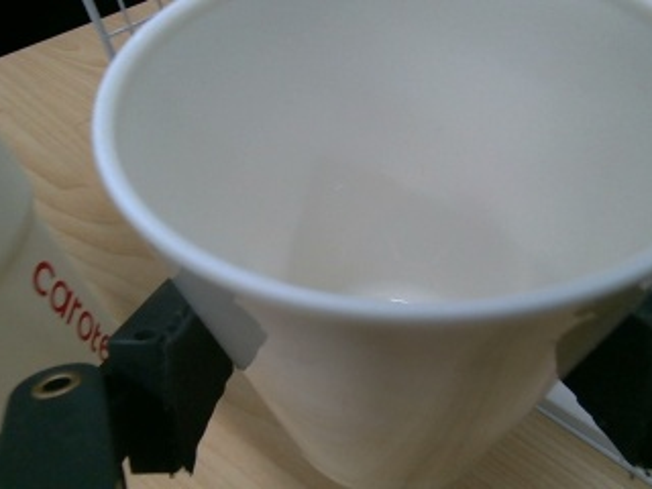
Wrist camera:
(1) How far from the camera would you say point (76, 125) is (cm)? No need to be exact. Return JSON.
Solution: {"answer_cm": 36}
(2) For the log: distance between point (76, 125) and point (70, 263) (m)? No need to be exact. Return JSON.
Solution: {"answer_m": 0.23}
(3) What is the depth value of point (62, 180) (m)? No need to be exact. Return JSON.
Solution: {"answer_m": 0.32}
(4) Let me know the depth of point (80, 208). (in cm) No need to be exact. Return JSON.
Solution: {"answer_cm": 30}
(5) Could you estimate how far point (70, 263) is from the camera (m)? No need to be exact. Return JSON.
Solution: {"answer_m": 0.17}
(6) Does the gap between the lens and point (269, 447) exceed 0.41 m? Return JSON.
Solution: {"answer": false}
